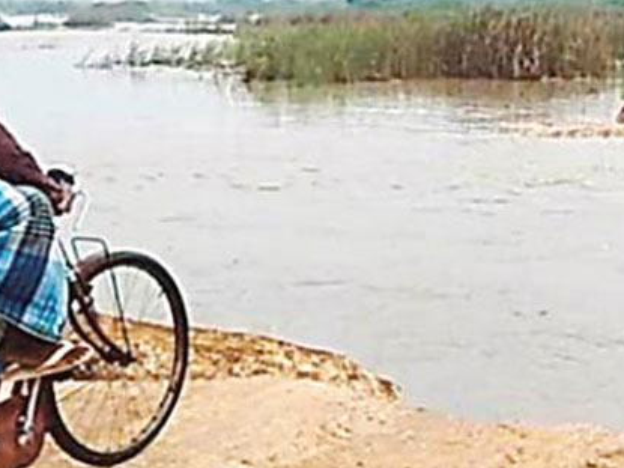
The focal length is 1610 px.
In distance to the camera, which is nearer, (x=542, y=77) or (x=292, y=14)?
(x=542, y=77)

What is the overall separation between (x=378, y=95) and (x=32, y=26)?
36.3 meters

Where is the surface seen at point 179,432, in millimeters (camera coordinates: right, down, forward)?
(-460, 692, 5650)

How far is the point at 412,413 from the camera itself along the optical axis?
236 inches

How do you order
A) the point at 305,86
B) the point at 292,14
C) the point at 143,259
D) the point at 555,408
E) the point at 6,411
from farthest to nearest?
the point at 292,14, the point at 305,86, the point at 555,408, the point at 143,259, the point at 6,411

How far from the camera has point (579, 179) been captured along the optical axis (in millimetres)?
14991

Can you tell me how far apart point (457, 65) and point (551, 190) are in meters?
13.6

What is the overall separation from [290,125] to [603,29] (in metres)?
10.9

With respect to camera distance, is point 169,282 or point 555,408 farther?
point 555,408

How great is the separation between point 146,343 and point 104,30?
172ft

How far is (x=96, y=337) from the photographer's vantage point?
5.26 meters

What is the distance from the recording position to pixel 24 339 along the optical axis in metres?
4.71

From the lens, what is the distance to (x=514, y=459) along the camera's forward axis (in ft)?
17.3

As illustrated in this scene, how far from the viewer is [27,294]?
461 cm

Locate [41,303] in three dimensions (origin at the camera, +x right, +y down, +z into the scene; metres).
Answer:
(-0.77, 0.20, 4.65)

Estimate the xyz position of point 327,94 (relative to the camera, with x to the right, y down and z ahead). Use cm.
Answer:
(24, -224, 2596)

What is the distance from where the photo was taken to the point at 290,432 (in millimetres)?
5592

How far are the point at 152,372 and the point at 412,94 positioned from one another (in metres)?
20.0

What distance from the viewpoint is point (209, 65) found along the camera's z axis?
33.5 meters

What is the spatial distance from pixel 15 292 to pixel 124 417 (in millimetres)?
1135

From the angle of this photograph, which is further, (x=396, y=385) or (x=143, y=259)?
(x=396, y=385)

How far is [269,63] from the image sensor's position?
2912 cm

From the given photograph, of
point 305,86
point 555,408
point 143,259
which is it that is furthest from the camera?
point 305,86
